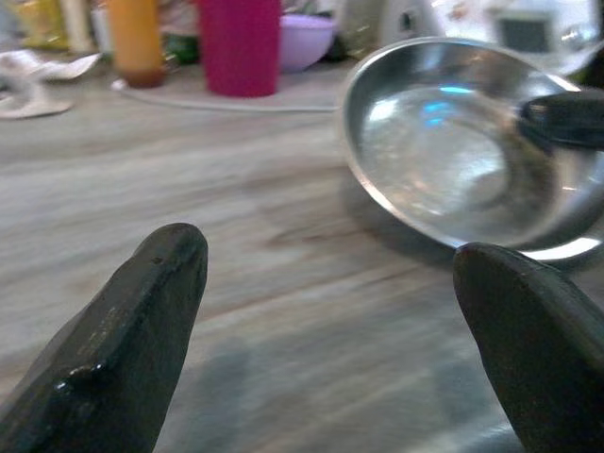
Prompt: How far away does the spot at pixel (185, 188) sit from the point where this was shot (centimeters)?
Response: 24.3

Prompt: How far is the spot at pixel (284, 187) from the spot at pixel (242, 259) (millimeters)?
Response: 77

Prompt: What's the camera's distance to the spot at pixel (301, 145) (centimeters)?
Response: 31.6

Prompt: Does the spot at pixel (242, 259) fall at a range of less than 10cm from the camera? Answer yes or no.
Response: no

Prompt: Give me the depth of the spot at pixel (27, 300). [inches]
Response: 6.0

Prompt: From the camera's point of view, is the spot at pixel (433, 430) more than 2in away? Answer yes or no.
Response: yes

